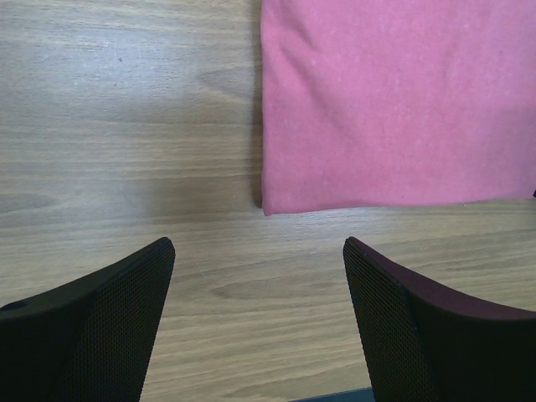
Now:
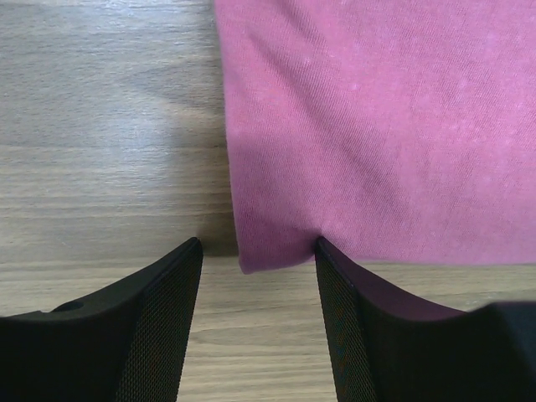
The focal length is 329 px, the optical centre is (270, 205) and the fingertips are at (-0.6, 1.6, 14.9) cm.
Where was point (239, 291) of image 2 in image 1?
[260, 243]
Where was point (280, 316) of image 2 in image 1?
[290, 267]
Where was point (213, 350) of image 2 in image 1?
[236, 306]
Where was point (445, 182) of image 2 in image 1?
[395, 144]
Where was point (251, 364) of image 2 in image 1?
[265, 320]
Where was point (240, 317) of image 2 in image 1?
[259, 269]
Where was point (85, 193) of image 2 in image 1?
[154, 159]
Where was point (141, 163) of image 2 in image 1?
[199, 135]
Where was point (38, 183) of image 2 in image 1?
[122, 151]
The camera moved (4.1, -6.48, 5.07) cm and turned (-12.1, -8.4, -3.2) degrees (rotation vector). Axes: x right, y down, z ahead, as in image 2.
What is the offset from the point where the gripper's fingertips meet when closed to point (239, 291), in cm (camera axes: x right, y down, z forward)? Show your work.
Same point in image 1: (260, 243)
Lens distortion: small
Without the rotation = (260, 243) rotated by (12.1, 8.4, 3.2) degrees = (308, 174)
Shift in y = 174 - 291 = -117 px
Pixels from centre = 174 - 205 = -31 px
Depth = (focal length × move down - pixels from centre × move ahead) / shift = (329 × (-6.48) - (-31) × 5.07) / (-117) = (-2131.92 - (-157.17)) / (-117) = -1974.75 / (-117) = 16.9 cm
Right of the camera = (x - centre x) × depth / focal length = (239 - 270) × 16.9 / 329 = -1.6 cm
Down from the camera = (y - centre y) × depth / focal length = (291 - 205) × 16.9 / 329 = 4.4 cm
Offset = (right, down, depth) - fingertips = (-1.6, 4.4, 16.9) - (-0.6, 1.6, 14.9) = (-1.0, 2.8, 2.0) cm
Would the fingertips close on that exact spot? no
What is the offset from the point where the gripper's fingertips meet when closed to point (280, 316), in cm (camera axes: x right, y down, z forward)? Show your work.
Same point in image 1: (290, 267)
Lens distortion: small
Without the rotation = (290, 267) rotated by (12.1, 8.4, 3.2) degrees = (337, 200)
Shift in y = 200 - 316 = -116 px
Pixels from centre = 200 - 205 = -5 px
Depth = (focal length × move down - pixels from centre × move ahead) / shift = (329 × (-6.48) - (-5) × 5.07) / (-116) = (-2131.92 - (-25.35)) / (-116) = -2106.57 / (-116) = 18.2 cm
Right of the camera = (x - centre x) × depth / focal length = (280 - 270) × 18.2 / 329 = 0.6 cm
Down from the camera = (y - centre y) × depth / focal length = (316 - 205) × 18.2 / 329 = 6.1 cm
Offset = (right, down, depth) - fingertips = (0.6, 6.1, 18.2) - (-0.6, 1.6, 14.9) = (1.2, 4.5, 3.3) cm
Would the fingertips close on that exact spot? no
